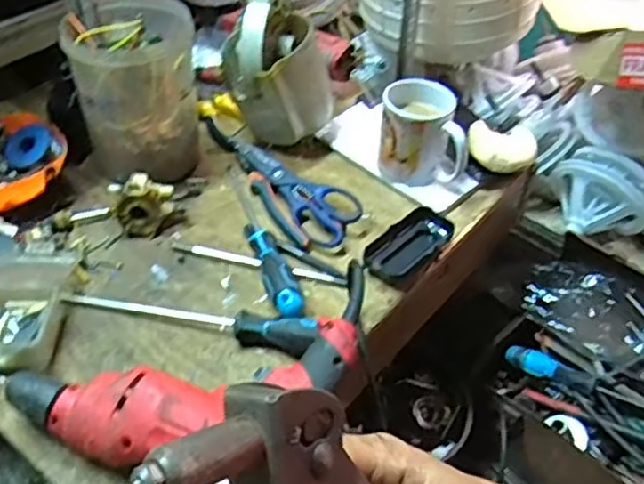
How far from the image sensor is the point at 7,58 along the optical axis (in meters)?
0.875

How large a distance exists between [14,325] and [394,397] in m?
0.444

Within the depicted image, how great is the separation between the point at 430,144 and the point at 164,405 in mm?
424

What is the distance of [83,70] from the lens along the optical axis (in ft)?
2.296

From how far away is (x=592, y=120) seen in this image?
39.15 inches

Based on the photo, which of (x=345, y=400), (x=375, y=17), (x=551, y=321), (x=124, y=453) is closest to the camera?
(x=124, y=453)

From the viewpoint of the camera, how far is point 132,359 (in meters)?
0.628

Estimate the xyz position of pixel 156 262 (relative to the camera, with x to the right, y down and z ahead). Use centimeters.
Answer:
(-17.5, 2.1, 71.4)

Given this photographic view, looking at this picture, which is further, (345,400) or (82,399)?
(345,400)

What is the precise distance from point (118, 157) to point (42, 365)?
0.863 ft

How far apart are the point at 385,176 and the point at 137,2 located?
35.0cm

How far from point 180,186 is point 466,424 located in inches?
17.61

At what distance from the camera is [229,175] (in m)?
0.818

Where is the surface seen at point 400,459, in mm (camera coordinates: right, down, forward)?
(36, 98, 304)

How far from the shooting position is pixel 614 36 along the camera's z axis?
80.2 cm

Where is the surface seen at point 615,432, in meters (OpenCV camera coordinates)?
(0.368, 0.239, 0.841)

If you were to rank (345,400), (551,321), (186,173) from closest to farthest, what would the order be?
(345,400), (186,173), (551,321)

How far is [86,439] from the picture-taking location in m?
0.519

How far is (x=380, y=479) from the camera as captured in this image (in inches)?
11.69

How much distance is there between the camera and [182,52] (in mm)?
717

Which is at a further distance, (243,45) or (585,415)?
(585,415)

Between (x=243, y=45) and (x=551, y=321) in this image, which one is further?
(x=551, y=321)

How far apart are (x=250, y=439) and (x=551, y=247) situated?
80.9cm
